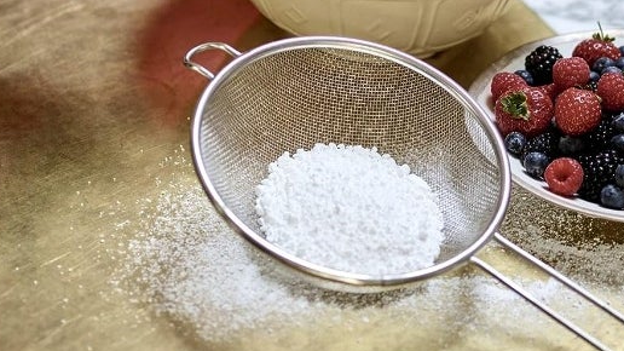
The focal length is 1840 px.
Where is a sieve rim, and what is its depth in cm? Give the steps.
Pixel: (360, 47)
Edges: (184, 62), (494, 234)
Span in pixels = √((494 − 184)² + (234 − 62)²) = 355 px
True span ≈ 21.1 cm
Distance from the camera = focal length × true span / span in pixels = 1840 × 21.1 / 355 = 109.4 cm
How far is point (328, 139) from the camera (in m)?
1.18
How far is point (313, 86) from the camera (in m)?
1.19
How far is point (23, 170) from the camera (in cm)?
118.0
